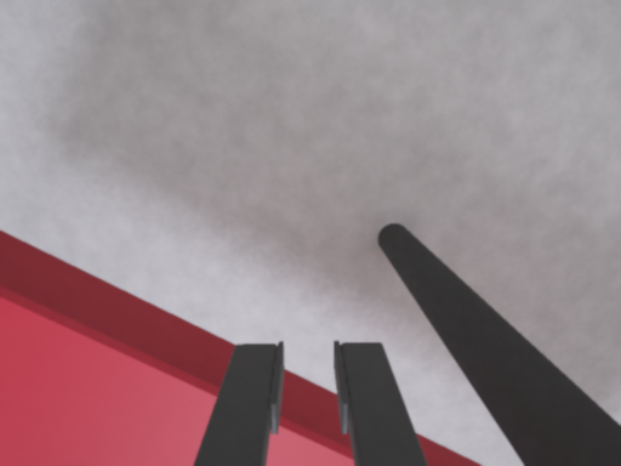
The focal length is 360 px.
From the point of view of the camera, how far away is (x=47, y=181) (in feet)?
3.12

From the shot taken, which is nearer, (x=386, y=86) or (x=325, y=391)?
(x=325, y=391)

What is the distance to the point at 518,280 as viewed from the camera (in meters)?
1.04

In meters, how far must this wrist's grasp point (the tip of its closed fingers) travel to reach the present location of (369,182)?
0.88

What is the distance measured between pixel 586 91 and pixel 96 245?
136.5cm

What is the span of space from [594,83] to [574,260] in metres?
0.47

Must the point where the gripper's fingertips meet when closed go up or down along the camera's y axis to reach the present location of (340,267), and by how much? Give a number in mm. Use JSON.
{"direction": "down", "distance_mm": 62}

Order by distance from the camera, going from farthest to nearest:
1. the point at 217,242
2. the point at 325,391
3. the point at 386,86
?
1. the point at 217,242
2. the point at 386,86
3. the point at 325,391

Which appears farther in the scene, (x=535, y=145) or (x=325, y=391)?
(x=535, y=145)

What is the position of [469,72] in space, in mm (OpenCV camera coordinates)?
(399, -402, 891)

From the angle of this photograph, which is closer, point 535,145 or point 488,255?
point 535,145

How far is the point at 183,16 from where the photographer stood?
85.3 cm

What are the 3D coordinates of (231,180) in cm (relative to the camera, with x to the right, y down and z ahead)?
(-21.3, -14.2, 95.5)

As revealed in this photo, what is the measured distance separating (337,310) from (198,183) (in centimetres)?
53.6

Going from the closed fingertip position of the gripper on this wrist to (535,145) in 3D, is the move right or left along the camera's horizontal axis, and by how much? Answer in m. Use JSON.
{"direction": "right", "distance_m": 0.594}

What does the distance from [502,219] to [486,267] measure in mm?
146

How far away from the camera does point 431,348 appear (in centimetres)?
109.4

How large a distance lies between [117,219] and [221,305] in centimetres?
37.5

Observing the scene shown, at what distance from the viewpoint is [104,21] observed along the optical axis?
854 mm

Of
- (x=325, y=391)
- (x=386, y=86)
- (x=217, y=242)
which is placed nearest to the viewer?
(x=325, y=391)

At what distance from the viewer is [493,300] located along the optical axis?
1.05 m

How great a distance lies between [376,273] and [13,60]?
1.08 metres

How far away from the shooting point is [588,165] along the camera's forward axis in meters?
0.95

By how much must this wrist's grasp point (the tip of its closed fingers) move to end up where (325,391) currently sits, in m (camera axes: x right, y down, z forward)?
(0.007, 0.029, 0.039)

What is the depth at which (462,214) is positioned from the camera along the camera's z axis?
985 millimetres

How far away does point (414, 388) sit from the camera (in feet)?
3.71

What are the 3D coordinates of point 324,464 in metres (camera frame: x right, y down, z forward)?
(0.005, 0.081, 0.125)
